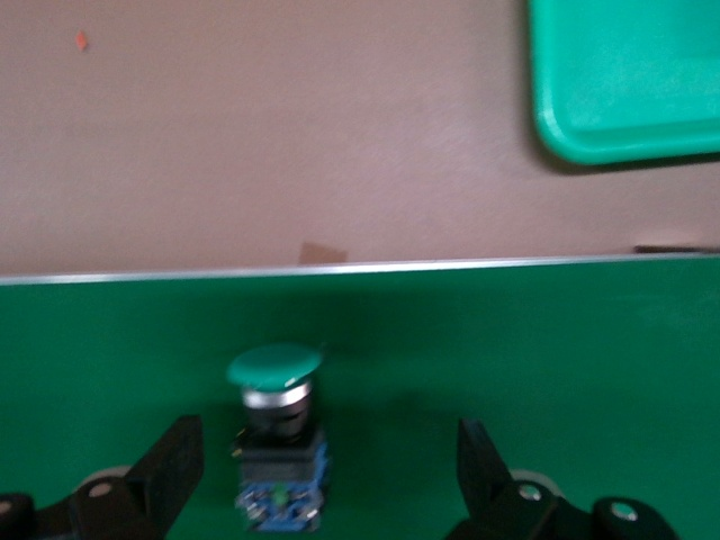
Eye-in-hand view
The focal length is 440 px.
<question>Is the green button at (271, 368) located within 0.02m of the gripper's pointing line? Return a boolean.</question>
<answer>False</answer>
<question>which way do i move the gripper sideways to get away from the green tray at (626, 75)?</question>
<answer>Left.</answer>
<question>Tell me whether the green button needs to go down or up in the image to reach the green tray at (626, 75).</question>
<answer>Up.</answer>
